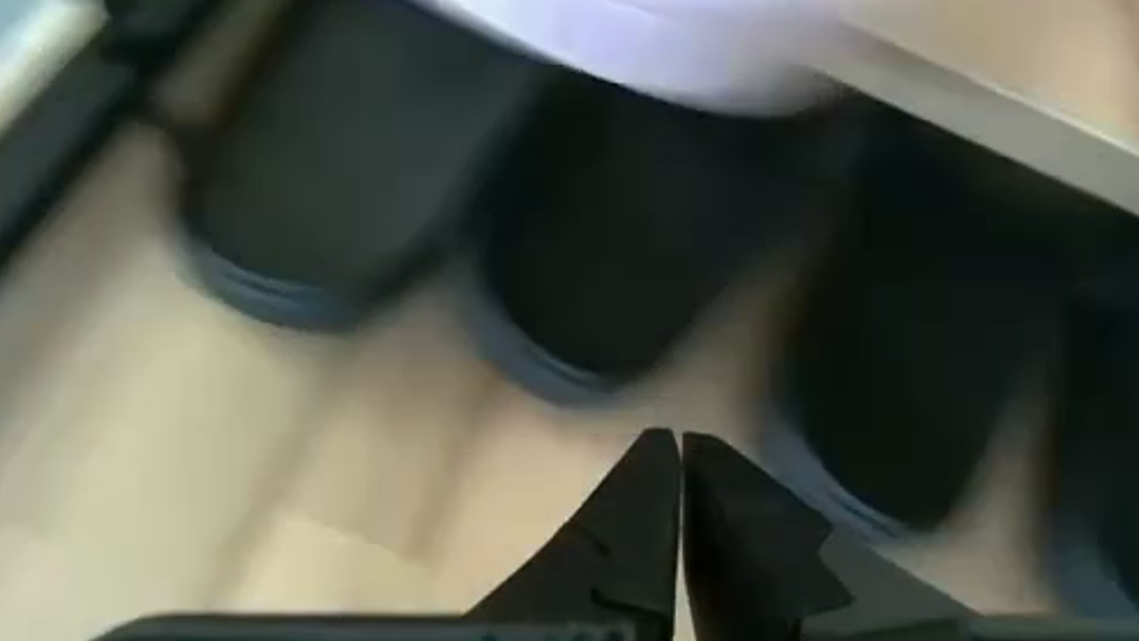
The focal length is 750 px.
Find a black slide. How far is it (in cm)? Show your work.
Pixel: (374, 116)
Edges: (241, 95), (458, 226)
Span in the image = sqrt((458 - 241)^2 + (226 - 95)^2) = 253 px
Physical span ≈ 7.7 cm
Distance = focal length * physical span / span in the image = 750 * 7.7 / 253 = 22.8 cm
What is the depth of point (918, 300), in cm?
26.1
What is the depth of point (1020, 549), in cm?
25.9
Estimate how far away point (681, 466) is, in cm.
9.1
